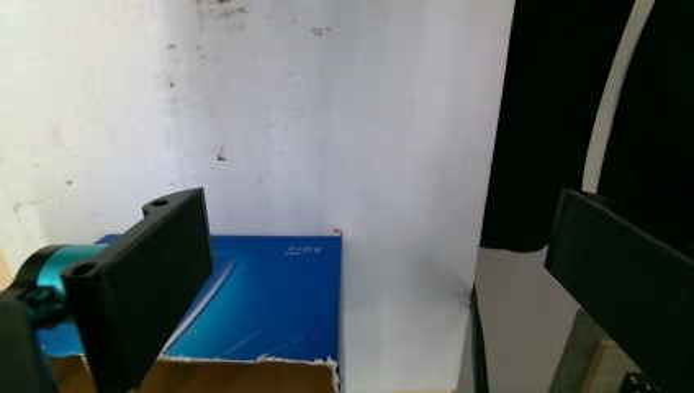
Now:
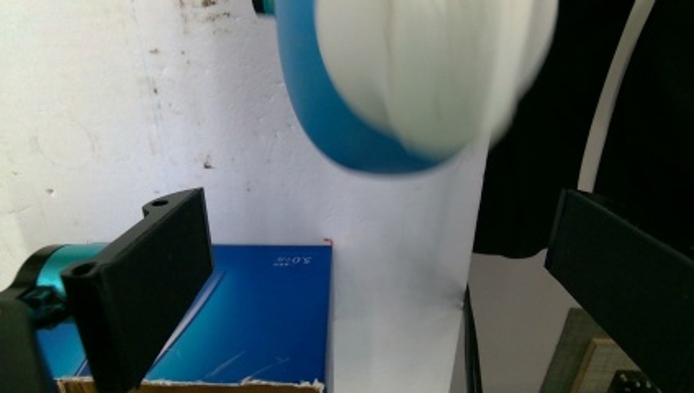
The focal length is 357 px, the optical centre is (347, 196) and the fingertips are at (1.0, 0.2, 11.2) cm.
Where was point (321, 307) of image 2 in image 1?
[332, 294]
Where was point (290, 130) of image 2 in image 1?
[301, 122]
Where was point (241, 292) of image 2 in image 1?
[254, 278]
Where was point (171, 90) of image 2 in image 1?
[186, 84]
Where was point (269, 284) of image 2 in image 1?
[280, 271]
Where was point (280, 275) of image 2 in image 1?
[291, 264]
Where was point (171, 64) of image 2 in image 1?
[186, 59]
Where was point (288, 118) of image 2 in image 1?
[300, 111]
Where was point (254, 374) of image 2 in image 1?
[269, 351]
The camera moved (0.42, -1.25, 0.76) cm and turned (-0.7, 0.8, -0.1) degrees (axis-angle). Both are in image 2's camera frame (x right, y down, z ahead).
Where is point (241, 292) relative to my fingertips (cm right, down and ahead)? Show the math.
Same point in image 1: (254, 278)
Lens distortion: small
Without the rotation = (254, 278) rotated by (0.7, -0.8, 0.1) degrees = (249, 274)
Shift in y = 274 - 292 = -18 px
Pixels from centre = 274 - 196 = 78 px
Depth = (focal length * move down - pixels from centre * move ahead) / shift = (357 * (-1.25) - 78 * 0.76) / (-18) = (-446.25 - 59.28) / (-18) = -505.53 / (-18) = 28.1 cm
Right of the camera = (x - centre x) * depth / focal length = (241 - 347) * 28.1 / 357 = -8.3 cm
Down from the camera = (y - centre y) * depth / focal length = (292 - 196) * 28.1 / 357 = 7.6 cm
Offset = (right, down, depth) - fingertips = (-8.3, 7.6, 28.1) - (1.0, 0.2, 11.2) = (-9.3, 7.4, 16.9) cm
Between the fingers? no
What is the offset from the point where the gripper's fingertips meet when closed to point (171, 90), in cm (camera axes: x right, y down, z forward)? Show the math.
Same point in image 1: (186, 84)
Lens distortion: small
Without the rotation = (186, 84) rotated by (0.7, -0.8, 0.1) degrees = (180, 78)
Shift in y = 78 - 90 = -12 px
Pixels from centre = 78 - 196 = -118 px
Depth = (focal length * move down - pixels from centre * move ahead) / shift = (357 * (-1.25) - (-118) * 0.76) / (-12) = (-446.25 - (-89.68)) / (-12) = -356.57 / (-12) = 29.7 cm
Right of the camera ≈ -14.8 cm
Down from the camera ≈ -8.9 cm
Offset = (right, down, depth) - fingertips = (-14.8, -8.9, 29.7) - (1.0, 0.2, 11.2) = (-15.8, -9.1, 18.5) cm
Between the fingers? no
